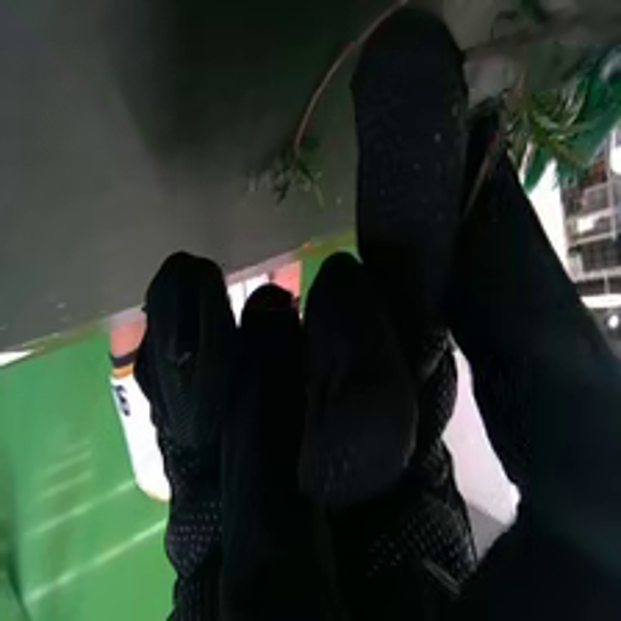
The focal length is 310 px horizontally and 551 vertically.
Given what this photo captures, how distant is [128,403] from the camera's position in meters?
0.734

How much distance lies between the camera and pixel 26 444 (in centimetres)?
83.8

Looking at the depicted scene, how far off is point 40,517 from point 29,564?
0.236 feet

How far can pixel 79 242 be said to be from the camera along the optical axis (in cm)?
12.9

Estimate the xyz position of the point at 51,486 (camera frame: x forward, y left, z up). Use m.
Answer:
(0.857, 0.724, -0.277)

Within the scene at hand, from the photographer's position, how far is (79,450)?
880 mm

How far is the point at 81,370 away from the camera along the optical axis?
0.885 m

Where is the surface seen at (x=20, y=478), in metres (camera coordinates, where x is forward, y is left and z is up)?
(0.834, 0.786, -0.257)

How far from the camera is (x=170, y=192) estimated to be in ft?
0.394

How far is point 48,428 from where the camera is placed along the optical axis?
0.855m

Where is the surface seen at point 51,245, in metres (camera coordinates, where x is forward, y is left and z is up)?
(0.123, 0.104, 0.014)

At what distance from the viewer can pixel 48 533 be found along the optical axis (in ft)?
2.805

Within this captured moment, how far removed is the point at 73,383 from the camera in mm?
877
